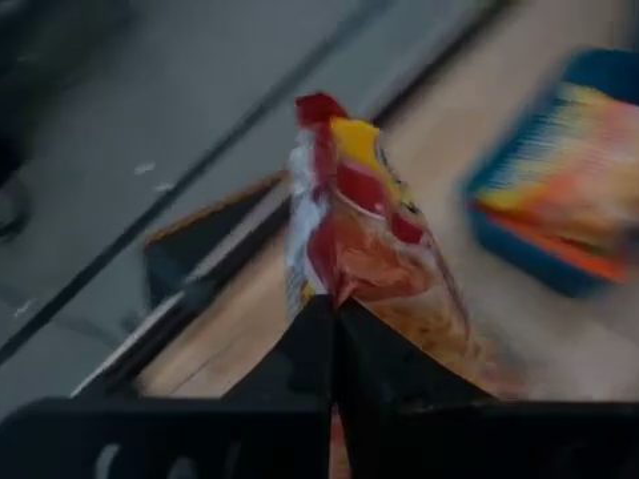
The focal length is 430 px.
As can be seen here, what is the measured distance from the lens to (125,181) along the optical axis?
167.4cm

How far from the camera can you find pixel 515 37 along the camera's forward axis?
0.483 metres

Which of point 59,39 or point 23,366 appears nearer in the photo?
point 23,366

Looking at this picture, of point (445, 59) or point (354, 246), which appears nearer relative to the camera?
point (354, 246)

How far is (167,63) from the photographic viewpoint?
195.8 cm

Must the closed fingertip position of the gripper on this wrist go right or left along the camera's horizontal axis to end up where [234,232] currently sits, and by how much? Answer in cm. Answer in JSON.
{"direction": "left", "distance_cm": 9.1}

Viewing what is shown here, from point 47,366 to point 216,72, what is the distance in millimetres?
1330

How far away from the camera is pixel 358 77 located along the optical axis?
1.648 meters

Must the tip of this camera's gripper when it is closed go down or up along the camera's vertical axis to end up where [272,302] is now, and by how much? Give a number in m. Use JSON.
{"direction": "down", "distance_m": 0.040}

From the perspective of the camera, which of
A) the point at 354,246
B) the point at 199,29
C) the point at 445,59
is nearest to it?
the point at 354,246

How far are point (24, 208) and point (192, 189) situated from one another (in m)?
0.781

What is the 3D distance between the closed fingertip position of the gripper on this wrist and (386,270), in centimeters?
2.0

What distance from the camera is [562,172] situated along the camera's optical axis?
12.41 inches

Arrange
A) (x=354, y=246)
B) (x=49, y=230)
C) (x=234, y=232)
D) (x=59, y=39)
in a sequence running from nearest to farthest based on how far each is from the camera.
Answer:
(x=354, y=246) < (x=234, y=232) < (x=49, y=230) < (x=59, y=39)

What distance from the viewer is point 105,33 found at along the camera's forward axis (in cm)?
219.3

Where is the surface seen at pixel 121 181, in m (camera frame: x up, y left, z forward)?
(0.231, 0.790, 1.678)

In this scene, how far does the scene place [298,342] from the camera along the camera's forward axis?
0.076m

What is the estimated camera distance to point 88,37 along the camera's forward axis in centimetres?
221.0

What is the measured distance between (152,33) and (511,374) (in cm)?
231.3

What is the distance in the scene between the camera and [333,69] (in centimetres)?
170.1

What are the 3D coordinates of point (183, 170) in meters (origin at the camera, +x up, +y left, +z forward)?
(0.263, 0.524, 1.627)

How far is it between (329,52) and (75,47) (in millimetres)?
1422

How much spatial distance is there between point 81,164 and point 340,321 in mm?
2003

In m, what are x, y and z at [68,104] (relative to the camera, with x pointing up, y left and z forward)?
(0.647, 1.200, 1.991)

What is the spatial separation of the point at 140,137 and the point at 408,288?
187.6 centimetres

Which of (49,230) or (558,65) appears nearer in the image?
(558,65)

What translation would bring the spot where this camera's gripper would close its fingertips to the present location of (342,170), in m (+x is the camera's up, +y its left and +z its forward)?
(0.039, -0.002, 0.009)
